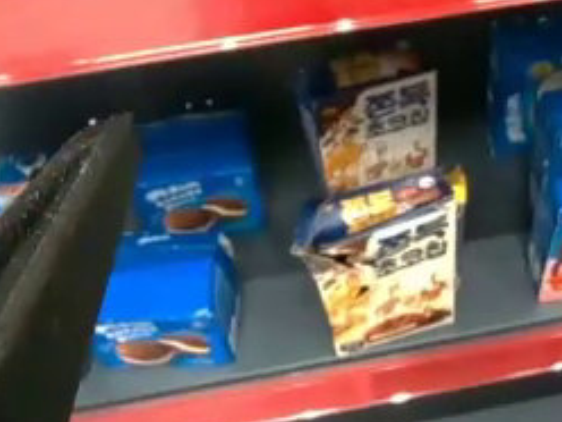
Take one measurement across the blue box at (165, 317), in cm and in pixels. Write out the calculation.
Actual size ≈ 10.3 cm
Opposite edges: (165, 237), (165, 364)
Size in pixels = 364 - 237 = 127 px
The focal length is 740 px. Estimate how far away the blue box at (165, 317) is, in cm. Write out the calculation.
Depth = focal length × actual size / size in pixels = 740 × 10.3 / 127 = 60.0 cm
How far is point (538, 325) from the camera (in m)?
0.625
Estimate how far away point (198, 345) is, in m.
0.585
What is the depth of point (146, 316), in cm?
55.3
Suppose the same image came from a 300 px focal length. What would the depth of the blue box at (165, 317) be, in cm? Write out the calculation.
Depth = focal length × actual size / size in pixels = 300 × 10.3 / 127 = 24.3 cm
